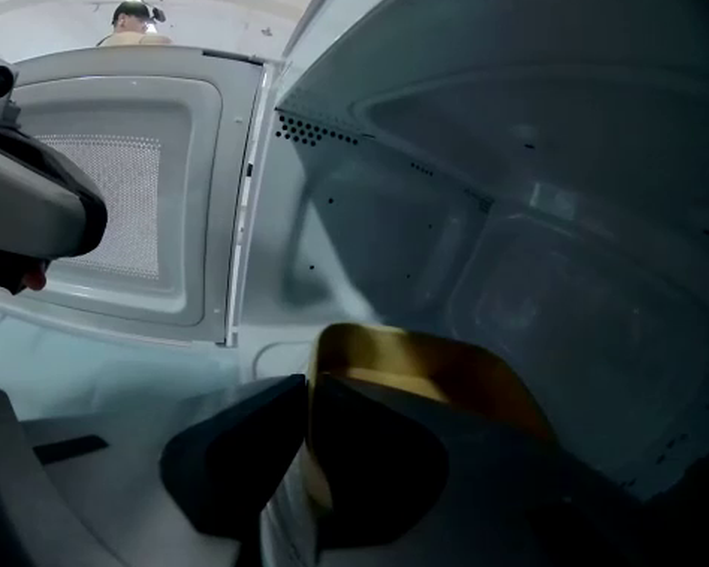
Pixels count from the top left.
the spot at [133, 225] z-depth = 11.9 centimeters.
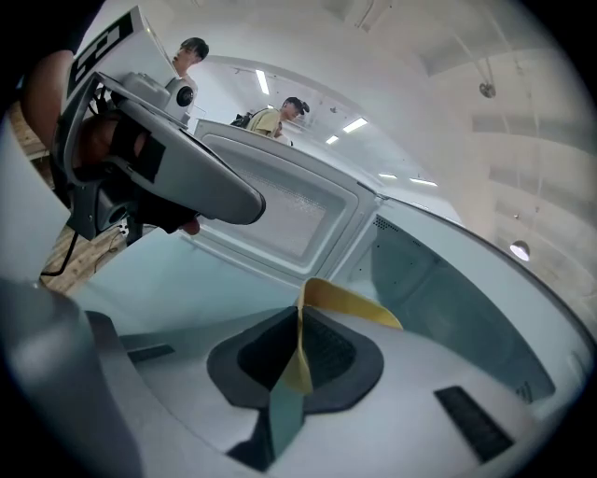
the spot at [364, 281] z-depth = 31.1 centimeters.
